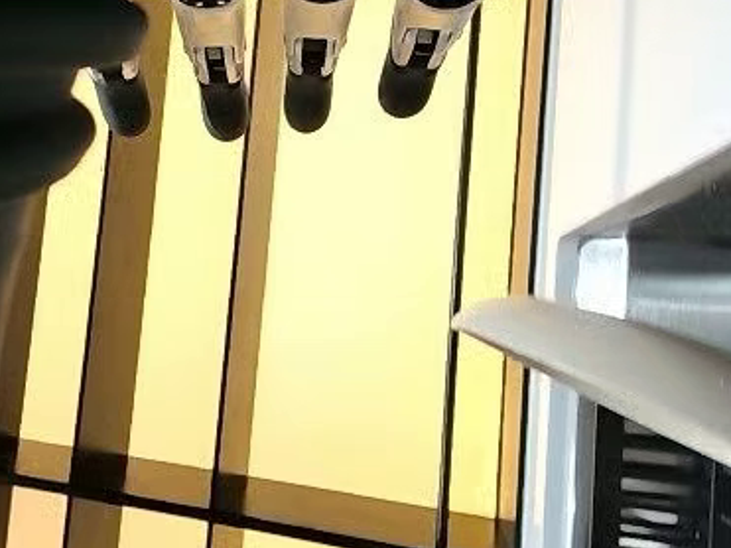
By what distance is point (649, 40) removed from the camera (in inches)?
13.09

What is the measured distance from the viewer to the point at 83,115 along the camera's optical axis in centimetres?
6.3

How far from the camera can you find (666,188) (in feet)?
1.007

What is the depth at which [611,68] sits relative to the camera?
40.5cm

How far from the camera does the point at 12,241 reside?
0.199 ft

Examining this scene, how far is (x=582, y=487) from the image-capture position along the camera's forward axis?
493 millimetres

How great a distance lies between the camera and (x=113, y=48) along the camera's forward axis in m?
0.061

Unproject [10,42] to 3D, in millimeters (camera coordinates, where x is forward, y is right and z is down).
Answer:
(51, -31, -21)

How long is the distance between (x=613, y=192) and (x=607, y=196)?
0.053ft

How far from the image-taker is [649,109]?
0.321 metres

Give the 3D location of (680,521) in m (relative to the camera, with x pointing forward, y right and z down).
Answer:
(0.477, 0.210, 0.170)

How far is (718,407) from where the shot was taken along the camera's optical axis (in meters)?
0.194

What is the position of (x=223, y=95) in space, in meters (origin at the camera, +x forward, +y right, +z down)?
(0.164, -0.038, -0.048)
